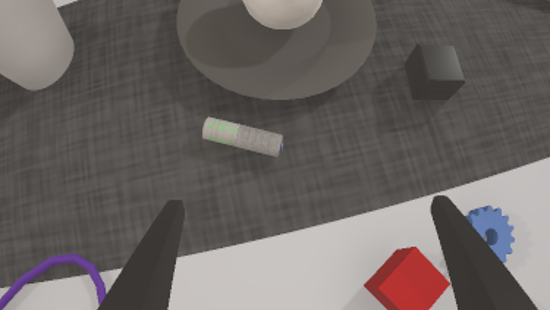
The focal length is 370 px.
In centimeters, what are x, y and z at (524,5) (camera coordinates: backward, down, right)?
(-29.4, -15.2, 24.8)

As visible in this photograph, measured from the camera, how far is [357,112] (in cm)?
25.1

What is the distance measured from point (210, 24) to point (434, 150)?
0.604 feet

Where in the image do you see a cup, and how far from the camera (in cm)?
(9, 18), 17.2 cm

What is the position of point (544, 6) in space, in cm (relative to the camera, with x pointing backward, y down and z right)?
(-29.7, -15.7, 28.0)

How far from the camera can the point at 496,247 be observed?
21.2 cm

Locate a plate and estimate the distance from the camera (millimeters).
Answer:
[270, 52], 258 millimeters

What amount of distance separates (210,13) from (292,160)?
12.6 centimetres

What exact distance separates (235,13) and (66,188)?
6.94 inches

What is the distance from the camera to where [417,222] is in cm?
23.0

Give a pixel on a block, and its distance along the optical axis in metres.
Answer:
(407, 284), 0.188 metres

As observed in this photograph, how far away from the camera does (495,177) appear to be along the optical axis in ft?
0.790

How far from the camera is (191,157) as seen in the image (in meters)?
0.238

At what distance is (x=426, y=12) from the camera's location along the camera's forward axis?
0.922ft

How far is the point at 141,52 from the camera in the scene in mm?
261

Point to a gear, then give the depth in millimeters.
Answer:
(493,228), 215 millimeters

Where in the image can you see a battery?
(242,137)

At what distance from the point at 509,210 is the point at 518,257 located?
35 millimetres

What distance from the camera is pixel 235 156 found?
23.9cm
